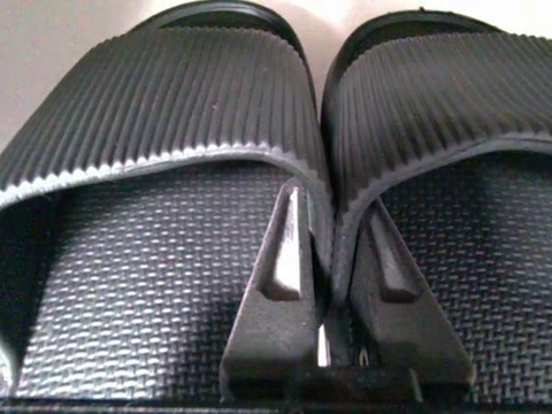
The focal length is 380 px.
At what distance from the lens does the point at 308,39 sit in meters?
0.237

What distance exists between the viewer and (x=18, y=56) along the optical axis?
246 mm

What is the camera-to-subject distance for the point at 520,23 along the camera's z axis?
0.256m

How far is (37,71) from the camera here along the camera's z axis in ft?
0.802

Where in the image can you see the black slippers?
(198, 137)
